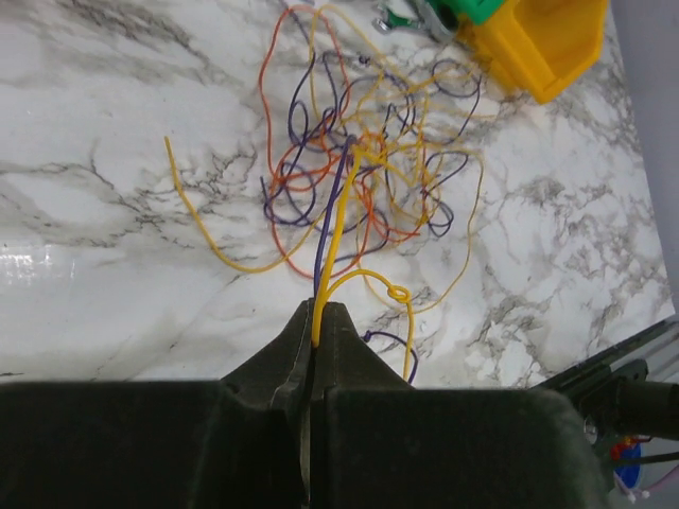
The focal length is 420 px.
Question: Does pixel (572,250) sit beyond the 0.3 meters mark from the camera?
A: No B: Yes
Answer: B: Yes

Question: I wonder if pixel (631,168) is further away from the camera than pixel (124,121).
A: No B: Yes
Answer: B: Yes

Question: Pixel (498,355) and pixel (315,121): which of them is farther from the lens?
A: pixel (315,121) B: pixel (498,355)
Answer: B: pixel (498,355)

Question: Is the separation between pixel (202,308) and the camera under 0.11 meters?
A: No B: Yes
Answer: A: No

